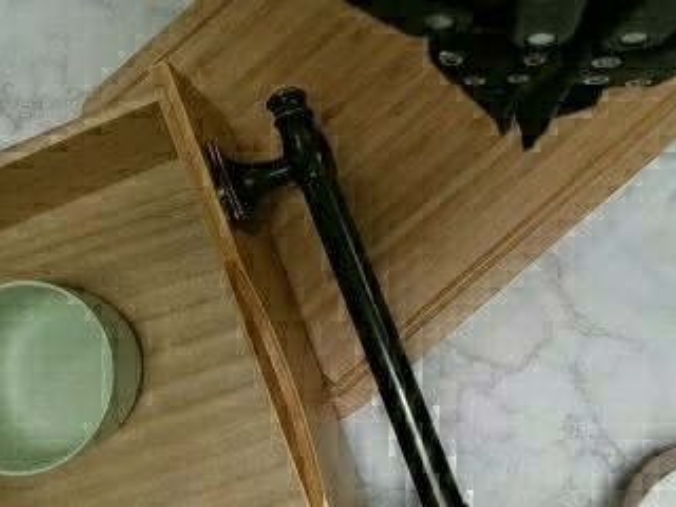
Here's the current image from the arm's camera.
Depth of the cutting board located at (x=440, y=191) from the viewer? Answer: 43.8cm.
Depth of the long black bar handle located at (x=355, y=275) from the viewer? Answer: 36.5cm.
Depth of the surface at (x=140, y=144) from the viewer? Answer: 41.2cm.
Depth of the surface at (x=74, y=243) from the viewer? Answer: 45.4cm.
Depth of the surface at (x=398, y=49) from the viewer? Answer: 44.9cm.
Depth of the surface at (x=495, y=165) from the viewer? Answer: 43.4cm.
